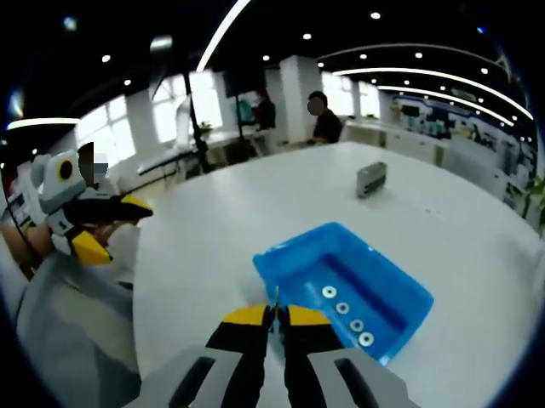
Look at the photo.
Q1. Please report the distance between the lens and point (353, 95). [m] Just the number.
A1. 4.36

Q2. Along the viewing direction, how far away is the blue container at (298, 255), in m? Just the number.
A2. 0.23

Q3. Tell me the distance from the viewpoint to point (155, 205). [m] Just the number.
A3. 0.50

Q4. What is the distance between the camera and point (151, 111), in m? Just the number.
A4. 2.61

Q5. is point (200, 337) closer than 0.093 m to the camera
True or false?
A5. False.

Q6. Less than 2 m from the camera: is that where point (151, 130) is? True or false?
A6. False.

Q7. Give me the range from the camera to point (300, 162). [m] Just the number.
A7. 0.68

